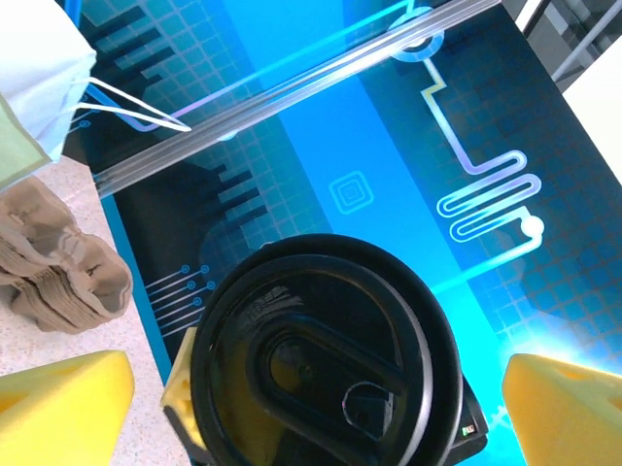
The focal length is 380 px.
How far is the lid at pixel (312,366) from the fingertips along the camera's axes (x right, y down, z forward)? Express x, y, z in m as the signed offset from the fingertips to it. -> -0.001, 0.006, 0.020
